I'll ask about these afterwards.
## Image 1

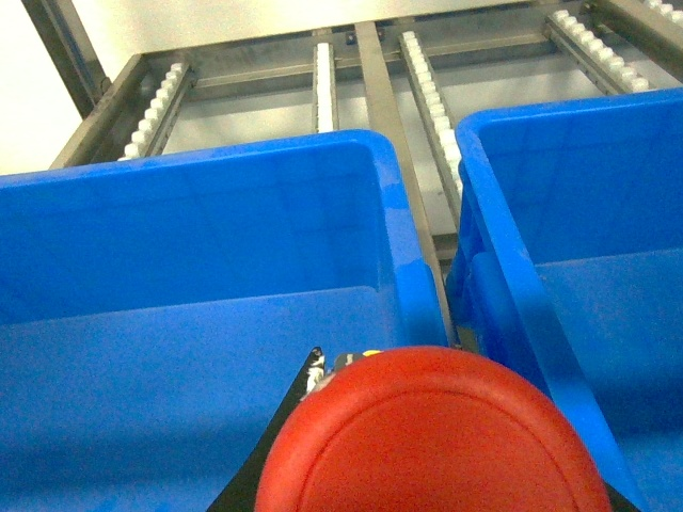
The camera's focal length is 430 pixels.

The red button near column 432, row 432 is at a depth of 6 centimeters.
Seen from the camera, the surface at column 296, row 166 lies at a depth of 30 centimeters.
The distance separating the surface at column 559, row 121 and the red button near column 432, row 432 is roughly 28 centimeters.
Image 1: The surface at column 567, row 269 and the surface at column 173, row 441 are 36 centimeters apart.
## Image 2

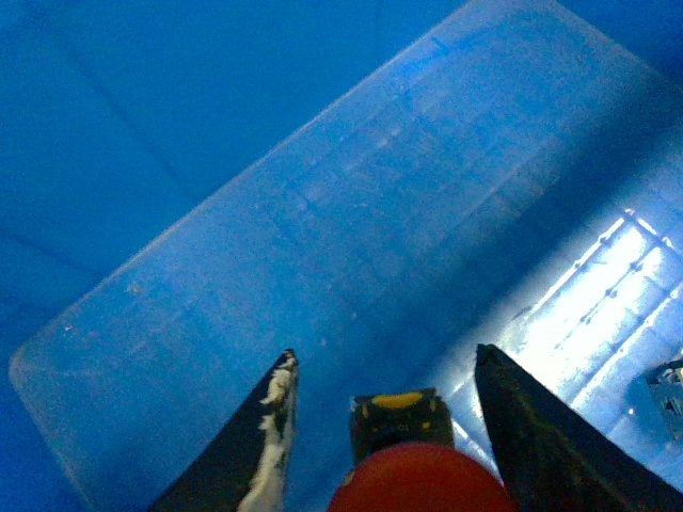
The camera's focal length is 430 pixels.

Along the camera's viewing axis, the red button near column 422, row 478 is 7 centimeters out.
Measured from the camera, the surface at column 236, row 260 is 23 centimeters away.
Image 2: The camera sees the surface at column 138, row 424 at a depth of 21 centimeters.
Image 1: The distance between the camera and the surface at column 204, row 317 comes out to 40 centimeters.
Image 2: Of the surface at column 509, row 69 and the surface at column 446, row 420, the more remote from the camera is the surface at column 509, row 69.
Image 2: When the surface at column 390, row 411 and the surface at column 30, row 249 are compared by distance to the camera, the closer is the surface at column 390, row 411.
